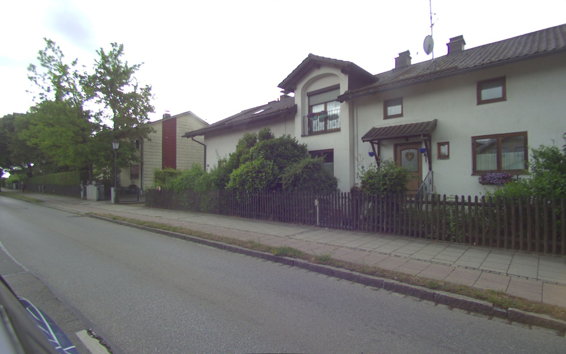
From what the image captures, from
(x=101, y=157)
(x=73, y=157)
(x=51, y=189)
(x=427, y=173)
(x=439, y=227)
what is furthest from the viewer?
(x=51, y=189)

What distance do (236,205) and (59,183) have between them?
1113 inches

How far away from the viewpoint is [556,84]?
845cm

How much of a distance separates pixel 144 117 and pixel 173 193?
13.2 meters

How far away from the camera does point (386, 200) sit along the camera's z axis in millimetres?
7296

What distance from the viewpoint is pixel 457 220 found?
640 centimetres

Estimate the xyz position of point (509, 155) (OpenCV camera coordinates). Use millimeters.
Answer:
(7302, -645, 9308)

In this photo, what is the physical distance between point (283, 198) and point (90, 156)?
2007 centimetres

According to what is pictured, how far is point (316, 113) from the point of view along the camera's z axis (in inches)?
540

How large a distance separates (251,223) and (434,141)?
712 centimetres

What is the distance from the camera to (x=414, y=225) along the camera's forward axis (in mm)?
7051

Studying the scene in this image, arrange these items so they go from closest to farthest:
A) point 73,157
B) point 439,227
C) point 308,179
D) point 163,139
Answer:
point 439,227 < point 308,179 < point 73,157 < point 163,139

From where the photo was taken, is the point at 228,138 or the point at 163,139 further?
the point at 163,139

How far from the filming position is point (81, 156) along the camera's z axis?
75.4ft

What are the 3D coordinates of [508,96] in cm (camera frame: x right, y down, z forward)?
(720, -241, 922)

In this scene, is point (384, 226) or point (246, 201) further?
point (246, 201)

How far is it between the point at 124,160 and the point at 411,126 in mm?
23226

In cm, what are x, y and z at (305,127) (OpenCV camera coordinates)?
(131, -235, 1458)

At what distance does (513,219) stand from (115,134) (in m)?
27.5

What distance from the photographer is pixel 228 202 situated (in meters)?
11.5

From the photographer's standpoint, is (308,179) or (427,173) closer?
(308,179)

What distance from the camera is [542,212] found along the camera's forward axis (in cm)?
569

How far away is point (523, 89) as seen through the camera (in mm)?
8958
